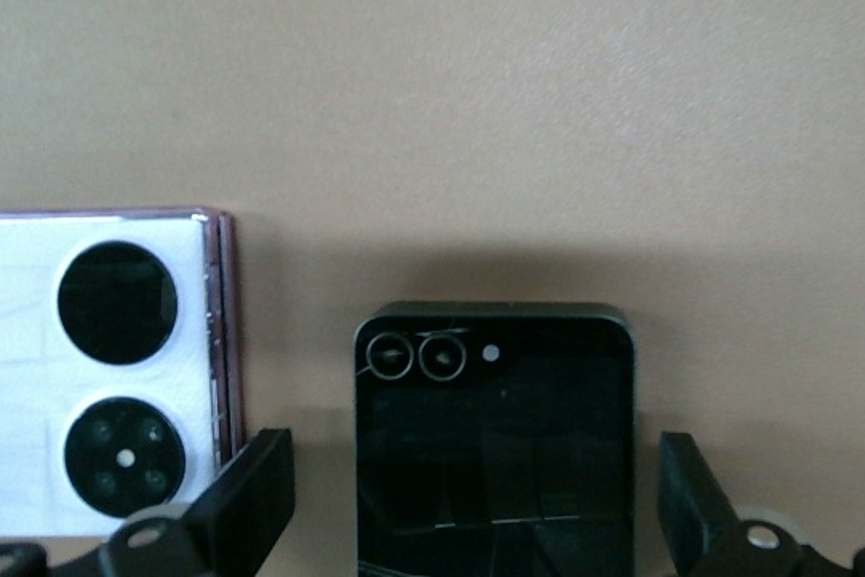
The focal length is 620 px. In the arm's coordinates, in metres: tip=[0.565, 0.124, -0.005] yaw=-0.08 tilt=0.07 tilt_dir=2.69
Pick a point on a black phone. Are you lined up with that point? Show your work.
Black phone: pixel (496, 411)
Spot straight below the gripper: (477, 445)
Offset right in the picture ≈ 0.006 m
Offset up in the picture ≈ 0.013 m
Picture right, in the arm's axes = (cos(yaw), sin(yaw)) = (cos(-0.08), sin(-0.08)) = (0.997, -0.080)
Picture up, in the arm's axes = (-sin(yaw), cos(yaw)) = (0.080, 0.997)
Move = offset right · picture right + offset up · picture up = 0.006 · (0.997, -0.080) + 0.013 · (0.080, 0.997) = (0.007, 0.012) m
New position = tip + move = (0.565, 0.124) + (0.007, 0.012) = (0.572, 0.136) m
Distance to move = √(0.007² + 0.012²) = 0.014 m
Lined up (within 0.02 m)? 0.014 < 0.02, so yes
